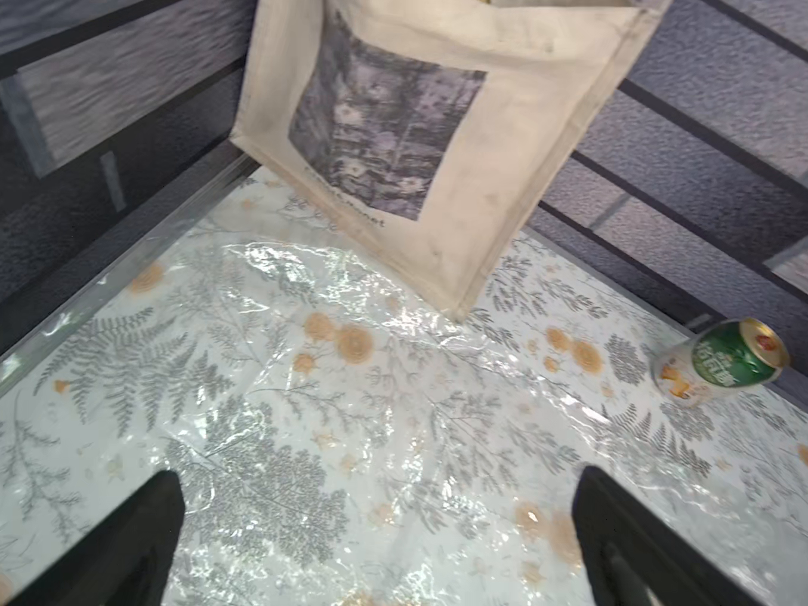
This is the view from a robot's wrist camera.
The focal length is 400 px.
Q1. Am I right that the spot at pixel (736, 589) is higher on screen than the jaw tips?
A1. no

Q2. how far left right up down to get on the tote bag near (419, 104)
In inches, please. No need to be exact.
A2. right: 1 in and up: 2 in

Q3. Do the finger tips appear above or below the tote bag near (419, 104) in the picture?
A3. below

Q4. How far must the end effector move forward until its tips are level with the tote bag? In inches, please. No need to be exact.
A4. approximately 10 in

